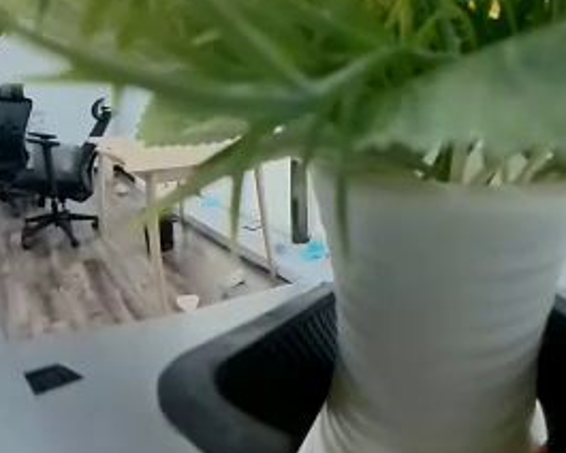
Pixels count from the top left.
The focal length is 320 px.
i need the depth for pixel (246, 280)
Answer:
1.909 m
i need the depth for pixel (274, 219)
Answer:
2.322 m
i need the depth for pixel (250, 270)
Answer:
2.016 m
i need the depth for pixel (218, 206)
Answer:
2.803 m
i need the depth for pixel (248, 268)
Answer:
2.030 m
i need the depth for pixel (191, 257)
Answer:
2.211 m
